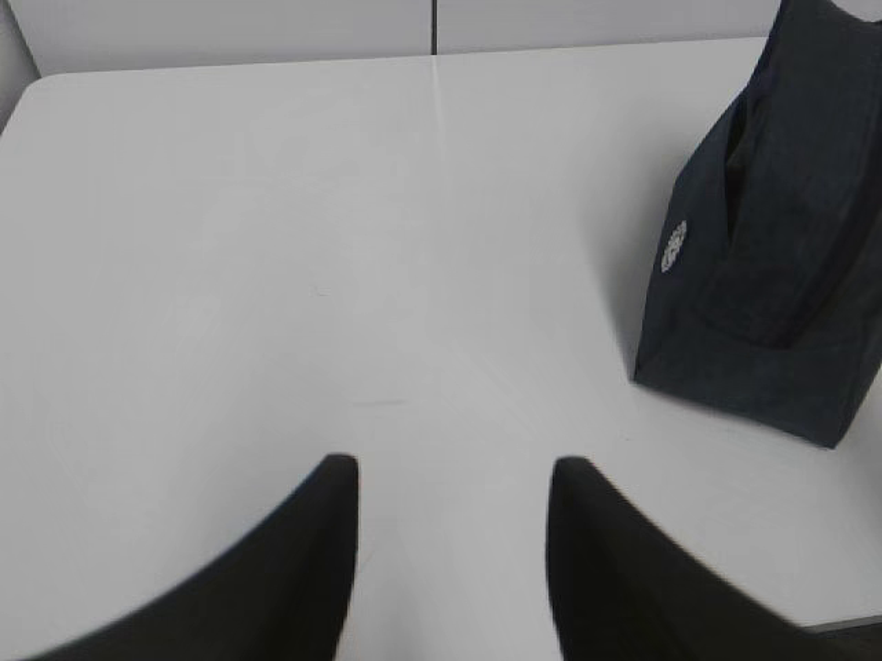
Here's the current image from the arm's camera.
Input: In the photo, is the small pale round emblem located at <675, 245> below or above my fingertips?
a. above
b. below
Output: a. above
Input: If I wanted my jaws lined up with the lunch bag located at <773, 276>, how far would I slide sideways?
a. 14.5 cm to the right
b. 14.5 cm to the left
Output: a. 14.5 cm to the right
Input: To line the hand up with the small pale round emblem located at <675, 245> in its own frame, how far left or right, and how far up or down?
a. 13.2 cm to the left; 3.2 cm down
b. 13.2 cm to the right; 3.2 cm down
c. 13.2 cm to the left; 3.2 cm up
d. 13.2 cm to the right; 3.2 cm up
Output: b. 13.2 cm to the right; 3.2 cm down
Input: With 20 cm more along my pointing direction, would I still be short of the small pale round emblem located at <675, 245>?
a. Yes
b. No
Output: a. Yes
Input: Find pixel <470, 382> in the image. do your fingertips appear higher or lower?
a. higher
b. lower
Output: b. lower
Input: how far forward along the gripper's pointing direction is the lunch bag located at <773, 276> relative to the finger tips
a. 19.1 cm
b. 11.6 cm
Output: a. 19.1 cm
